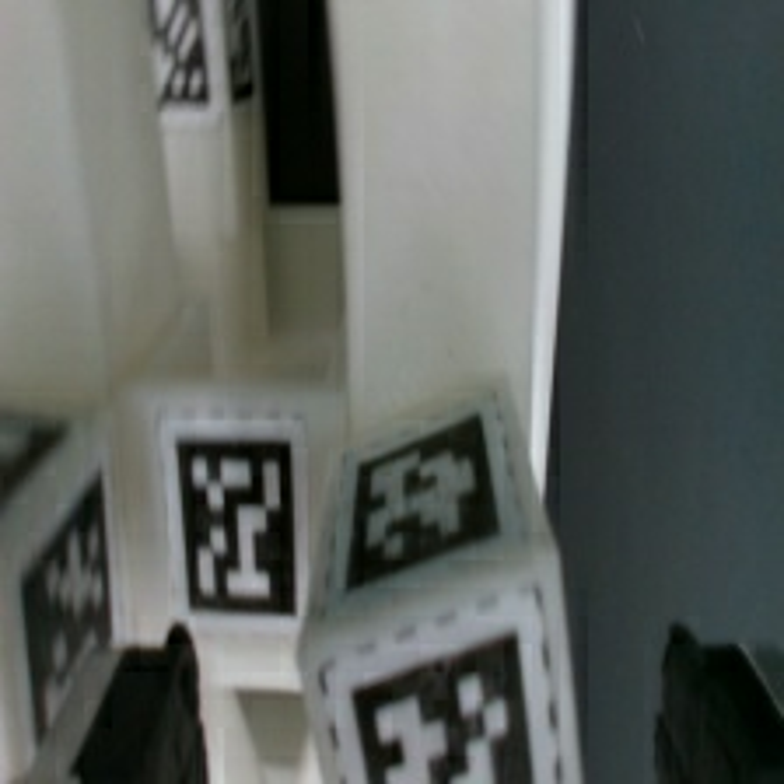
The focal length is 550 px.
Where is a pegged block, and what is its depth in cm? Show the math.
Position in the image: (435, 645)
Edges: (312, 609), (559, 585)
Span in pixels = √((559 - 312)² + (609 - 585)²) = 248 px
Actual span ≈ 3.0 cm
Depth = focal length · actual span / span in pixels = 550 · 3.0 / 248 = 6.7 cm
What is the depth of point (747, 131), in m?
0.18
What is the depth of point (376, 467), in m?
0.09
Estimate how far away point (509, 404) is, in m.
0.09
